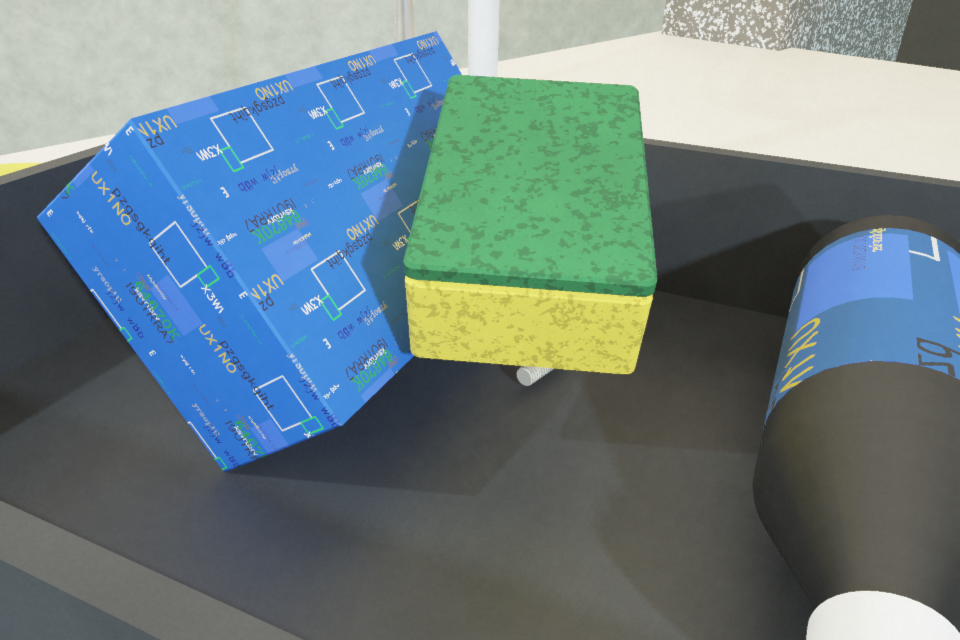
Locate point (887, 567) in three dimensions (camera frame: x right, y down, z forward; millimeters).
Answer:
(87, 53, 160)

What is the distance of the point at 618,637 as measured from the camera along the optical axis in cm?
19.7

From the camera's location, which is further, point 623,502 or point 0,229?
point 0,229

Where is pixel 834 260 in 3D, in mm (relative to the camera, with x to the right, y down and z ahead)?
(129, -22, 271)

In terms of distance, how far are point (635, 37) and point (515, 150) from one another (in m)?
0.926

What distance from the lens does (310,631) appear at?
19.7 cm

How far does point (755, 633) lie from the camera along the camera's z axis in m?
0.198

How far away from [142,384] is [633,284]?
7.87 inches

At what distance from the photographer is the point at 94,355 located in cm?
31.1

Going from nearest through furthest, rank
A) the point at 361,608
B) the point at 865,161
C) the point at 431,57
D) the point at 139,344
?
the point at 361,608
the point at 139,344
the point at 431,57
the point at 865,161

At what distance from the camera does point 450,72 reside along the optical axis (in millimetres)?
327

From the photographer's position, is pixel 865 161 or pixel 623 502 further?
pixel 865 161

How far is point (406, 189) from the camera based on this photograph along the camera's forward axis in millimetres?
275

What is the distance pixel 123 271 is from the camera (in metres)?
0.224

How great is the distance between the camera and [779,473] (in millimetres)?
193

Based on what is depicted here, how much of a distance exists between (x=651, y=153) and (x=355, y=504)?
20.8cm

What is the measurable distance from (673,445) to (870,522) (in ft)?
0.332
